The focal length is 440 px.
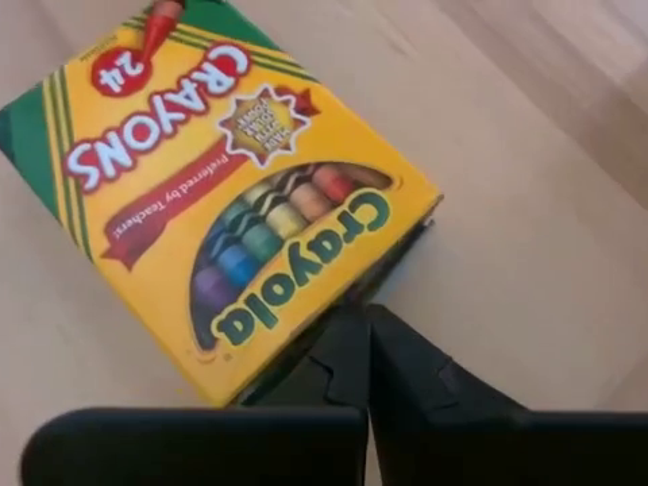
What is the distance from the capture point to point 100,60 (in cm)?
11.8

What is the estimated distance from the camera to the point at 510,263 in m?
0.133

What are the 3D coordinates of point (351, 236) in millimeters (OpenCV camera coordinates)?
(6, -1, 97)

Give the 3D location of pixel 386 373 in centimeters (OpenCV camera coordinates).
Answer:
(1.1, 2.4, 7.9)

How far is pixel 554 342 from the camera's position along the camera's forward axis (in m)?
0.126

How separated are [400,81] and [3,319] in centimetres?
14.7

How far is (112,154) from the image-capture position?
0.108 metres

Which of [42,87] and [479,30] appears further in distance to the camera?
[479,30]

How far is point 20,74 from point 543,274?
18.8cm

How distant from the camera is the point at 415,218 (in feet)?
0.323

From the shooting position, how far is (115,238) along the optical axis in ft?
0.331

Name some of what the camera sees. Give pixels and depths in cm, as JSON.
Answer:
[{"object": "crayon box", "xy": [226, 203], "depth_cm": 10.2}]

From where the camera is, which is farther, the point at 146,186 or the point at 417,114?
the point at 417,114

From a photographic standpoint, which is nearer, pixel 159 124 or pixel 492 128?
pixel 159 124

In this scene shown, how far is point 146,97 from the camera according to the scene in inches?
4.44

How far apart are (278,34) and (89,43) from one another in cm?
6.8

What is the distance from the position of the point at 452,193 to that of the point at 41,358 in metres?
0.133

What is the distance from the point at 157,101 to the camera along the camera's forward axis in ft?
0.368
